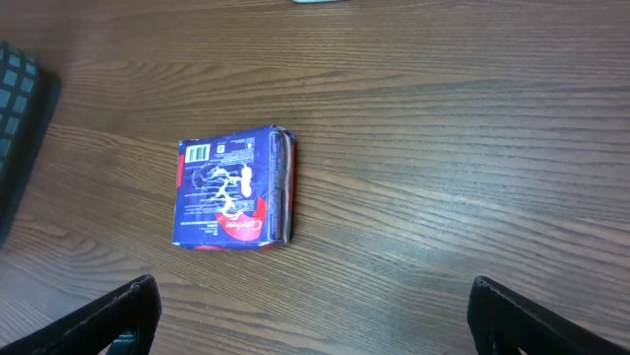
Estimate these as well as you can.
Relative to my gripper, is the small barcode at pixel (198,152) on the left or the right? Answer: left
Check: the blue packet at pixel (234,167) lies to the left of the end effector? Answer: yep
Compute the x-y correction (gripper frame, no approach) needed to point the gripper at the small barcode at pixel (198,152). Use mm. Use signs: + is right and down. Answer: -126, 50
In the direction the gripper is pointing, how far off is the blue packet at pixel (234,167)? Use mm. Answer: 226
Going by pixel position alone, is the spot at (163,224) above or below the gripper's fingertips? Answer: above
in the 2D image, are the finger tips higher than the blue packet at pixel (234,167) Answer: nope
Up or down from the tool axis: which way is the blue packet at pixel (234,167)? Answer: down
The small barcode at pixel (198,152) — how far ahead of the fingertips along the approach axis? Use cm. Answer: 25.4
